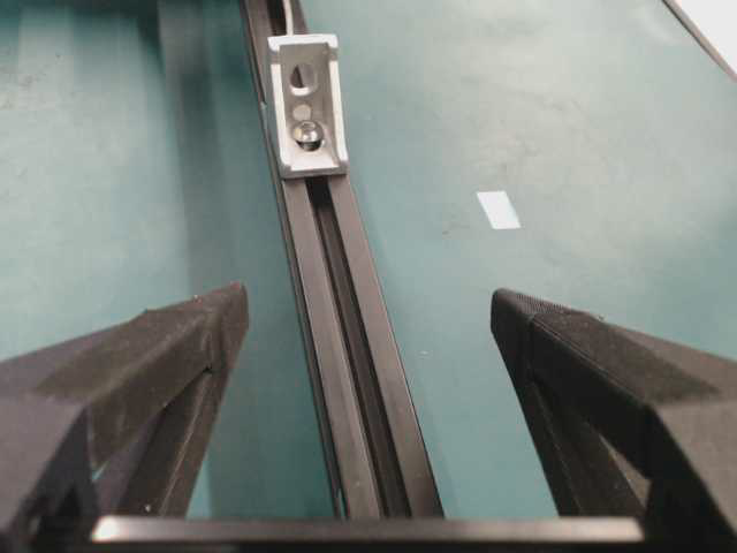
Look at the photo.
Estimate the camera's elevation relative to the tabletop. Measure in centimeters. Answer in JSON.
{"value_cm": 17.5}
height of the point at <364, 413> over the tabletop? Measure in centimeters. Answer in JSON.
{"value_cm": 3.2}
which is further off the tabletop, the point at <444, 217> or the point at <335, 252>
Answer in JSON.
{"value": "point at <335, 252>"}
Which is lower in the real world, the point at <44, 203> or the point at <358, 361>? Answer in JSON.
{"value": "point at <44, 203>"}
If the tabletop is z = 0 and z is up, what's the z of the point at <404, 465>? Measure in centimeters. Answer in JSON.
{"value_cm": 3.7}
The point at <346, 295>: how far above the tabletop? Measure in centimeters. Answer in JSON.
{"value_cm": 3.3}
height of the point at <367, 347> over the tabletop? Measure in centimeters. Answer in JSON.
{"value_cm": 3.4}
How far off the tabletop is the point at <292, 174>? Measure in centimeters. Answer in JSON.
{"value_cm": 3.7}
